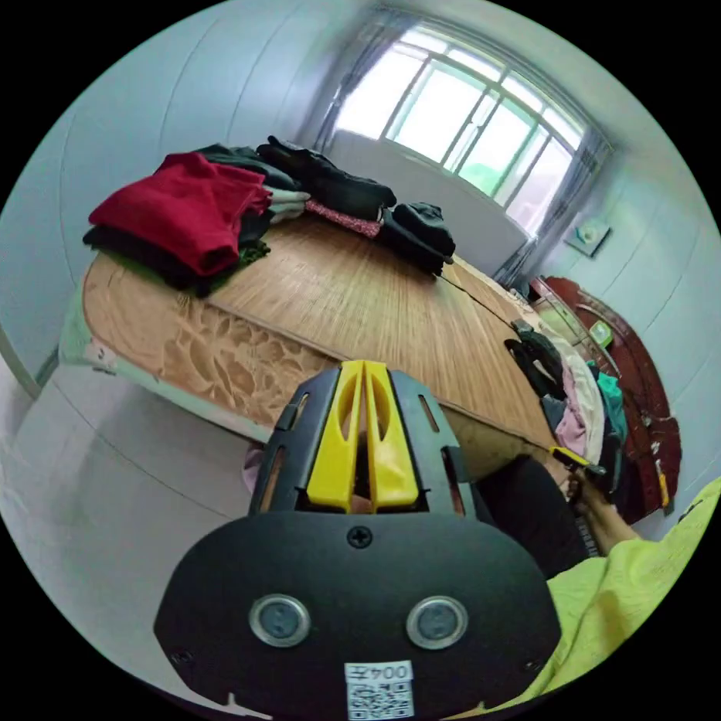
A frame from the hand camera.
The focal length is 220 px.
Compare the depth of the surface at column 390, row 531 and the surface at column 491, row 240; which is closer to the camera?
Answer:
the surface at column 390, row 531
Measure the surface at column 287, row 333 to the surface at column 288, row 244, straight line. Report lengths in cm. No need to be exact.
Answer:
32 centimeters
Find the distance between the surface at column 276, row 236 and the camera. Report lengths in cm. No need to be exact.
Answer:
49 centimeters
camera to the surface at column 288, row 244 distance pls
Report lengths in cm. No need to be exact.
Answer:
48 centimeters
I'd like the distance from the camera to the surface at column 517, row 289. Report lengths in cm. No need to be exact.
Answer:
200 centimeters
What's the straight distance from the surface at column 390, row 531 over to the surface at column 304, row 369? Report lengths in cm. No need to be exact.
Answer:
27 centimeters
